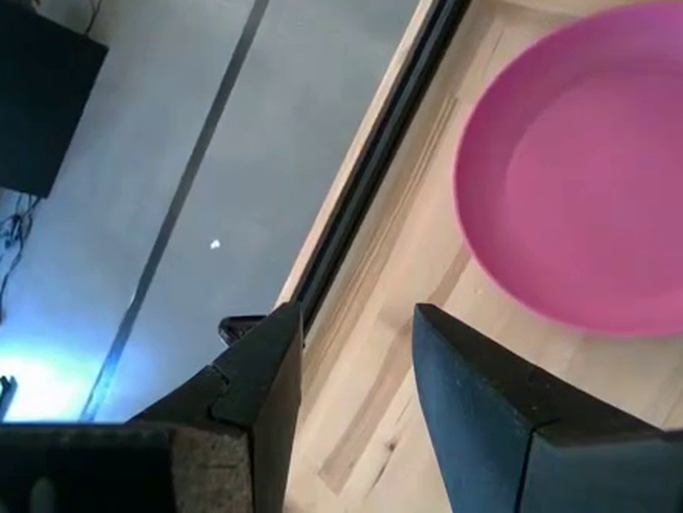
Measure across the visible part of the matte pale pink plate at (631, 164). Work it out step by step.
Actual size ~ 19.1 cm
Opposite edges: (630, 6), (630, 335)
Apparent size = 335 - 6 = 329 px
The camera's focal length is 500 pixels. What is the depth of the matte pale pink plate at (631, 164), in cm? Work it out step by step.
Distance from the camera = focal length * actual size / apparent size = 500 * 19.1 / 329 = 29.0 cm
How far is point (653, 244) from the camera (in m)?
0.290
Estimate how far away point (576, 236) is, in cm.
31.6
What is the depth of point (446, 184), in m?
0.377
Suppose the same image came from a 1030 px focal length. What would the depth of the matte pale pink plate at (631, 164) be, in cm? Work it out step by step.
Distance from the camera = focal length * actual size / apparent size = 1030 * 19.1 / 329 = 59.8 cm
